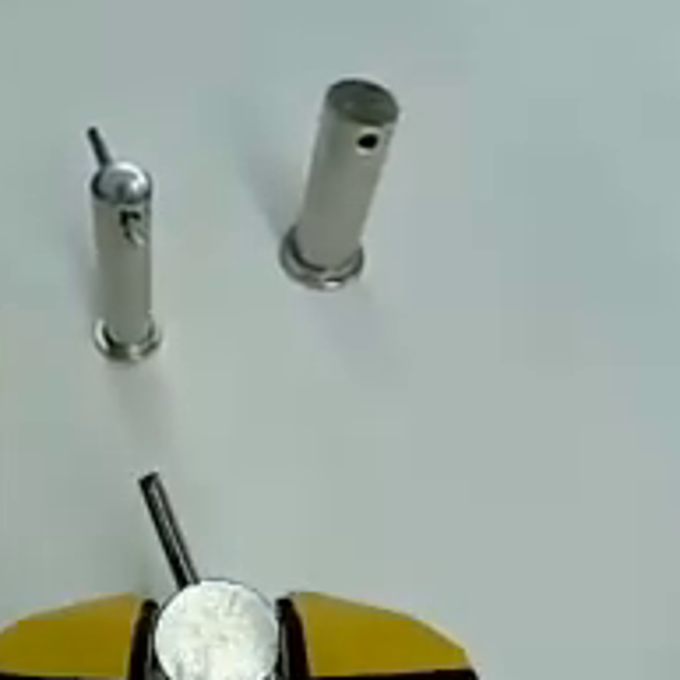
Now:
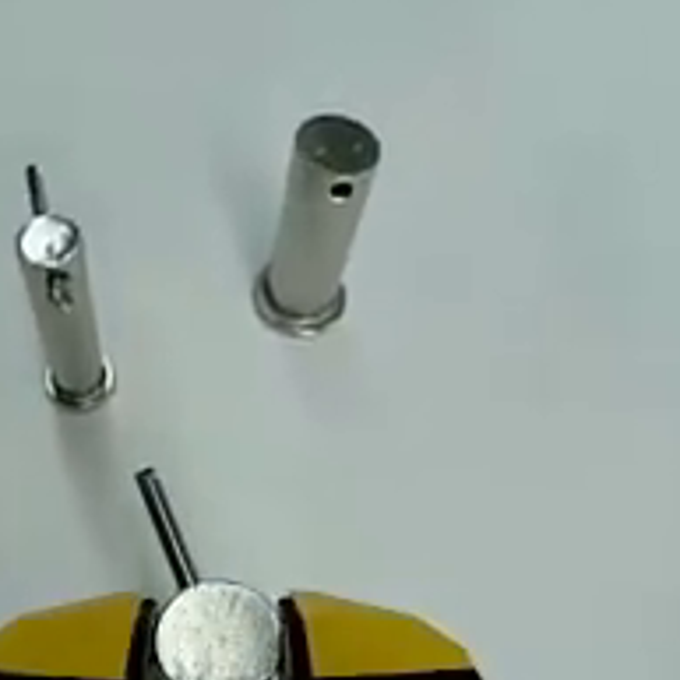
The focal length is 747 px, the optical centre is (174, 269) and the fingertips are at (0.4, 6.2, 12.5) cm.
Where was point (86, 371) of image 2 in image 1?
[137, 323]
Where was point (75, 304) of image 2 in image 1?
[143, 245]
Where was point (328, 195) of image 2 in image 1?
[355, 147]
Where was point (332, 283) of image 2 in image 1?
[353, 242]
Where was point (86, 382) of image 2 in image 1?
[136, 334]
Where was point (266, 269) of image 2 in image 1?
[292, 227]
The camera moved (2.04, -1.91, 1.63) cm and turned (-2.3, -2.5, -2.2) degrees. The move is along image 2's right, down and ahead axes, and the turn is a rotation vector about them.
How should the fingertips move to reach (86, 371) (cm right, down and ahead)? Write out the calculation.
Match in image 1: (137, 323)
Lens distortion: small
Without the rotation = (137, 323) rotated by (2.3, 2.5, 2.2) degrees = (168, 292)
Disparity in x = 168 − 86 = 82 px
Pixels from centre = 168 − 174 = -6 px
Depth = (focal length × move right − pixels from centre × move ahead) / disparity = (747 × 2.04 − (-6) × 1.63) / 82 = (1523.88 − (-9.78)) / 82 = 1533.66 / 82 = 18.7 cm
Right of the camera = (x − centre x) × depth / focal length = (86 − 174) × 18.7 / 747 = -2.2 cm
Down from the camera = (y − centre y) × depth / focal length = (371 − 269) × 18.7 / 747 = 2.6 cm
From the fingertips = (right, down, depth) − fingertips = (-2.2, 2.6, 18.7) − (0.4, 6.2, 12.5) = (-2.6, -3.6, 6.2) cm
Would the fingertips close on that exact spot? no
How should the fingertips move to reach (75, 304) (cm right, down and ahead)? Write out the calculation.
Match in image 1: (143, 245)
Lens distortion: small
Without the rotation = (143, 245) rotated by (2.3, 2.5, 2.2) degrees = (177, 214)
Disparity in x = 177 − 75 = 102 px
Pixels from centre = 177 − 174 = 3 px
Depth = (focal length × move right − pixels from centre × move ahead) / disparity = (747 × 2.04 − 3 × 1.63) / 102 = (1523.88 − 4.89) / 102 = 1518.99 / 102 = 14.9 cm
Right of the camera = (x − centre x) × depth / focal length = (75 − 174) × 14.9 / 747 = -2.0 cm
Down from the camera = (y − centre y) × depth / focal length = (304 − 269) × 14.9 / 747 = 0.7 cm
From the fingertips = (right, down, depth) − fingertips = (-2.0, 0.7, 14.9) − (0.4, 6.2, 12.5) = (-2.4, -5.5, 2.4) cm
Would the fingertips close on that exact spot? no
